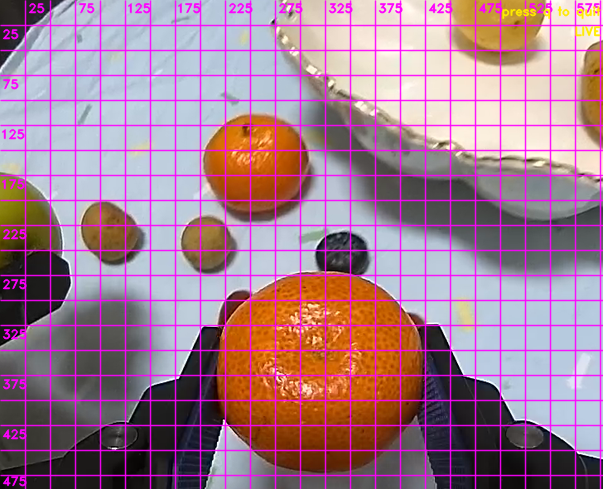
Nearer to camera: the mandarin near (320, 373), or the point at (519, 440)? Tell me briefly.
Going with the point at (519, 440).
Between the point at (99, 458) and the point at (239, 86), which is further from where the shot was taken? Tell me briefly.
Farther: the point at (239, 86)
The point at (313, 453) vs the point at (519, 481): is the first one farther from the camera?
Yep
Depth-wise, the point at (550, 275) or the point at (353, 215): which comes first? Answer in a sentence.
The point at (550, 275) is closest.
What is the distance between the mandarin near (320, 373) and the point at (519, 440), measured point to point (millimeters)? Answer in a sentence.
It comes to 38 mm.
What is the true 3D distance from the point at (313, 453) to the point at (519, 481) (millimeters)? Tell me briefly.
About 41 mm.
